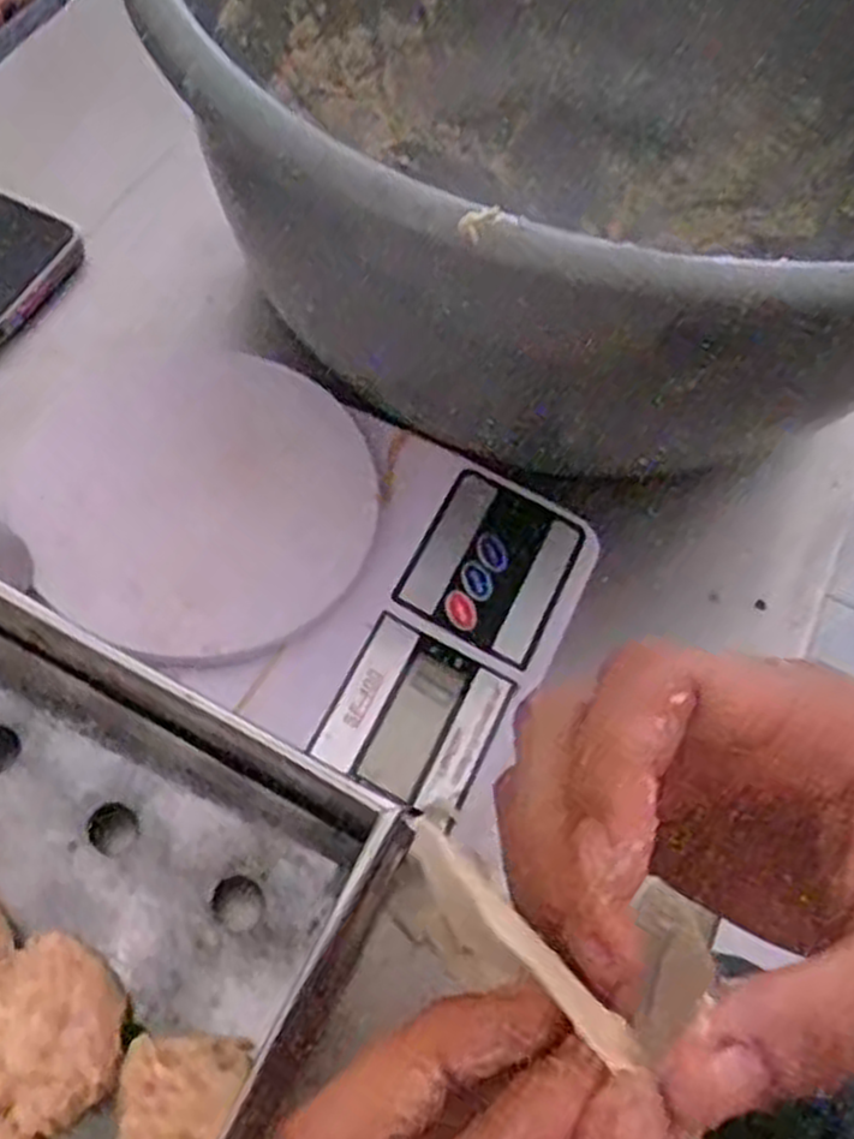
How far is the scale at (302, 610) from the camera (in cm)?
36.1
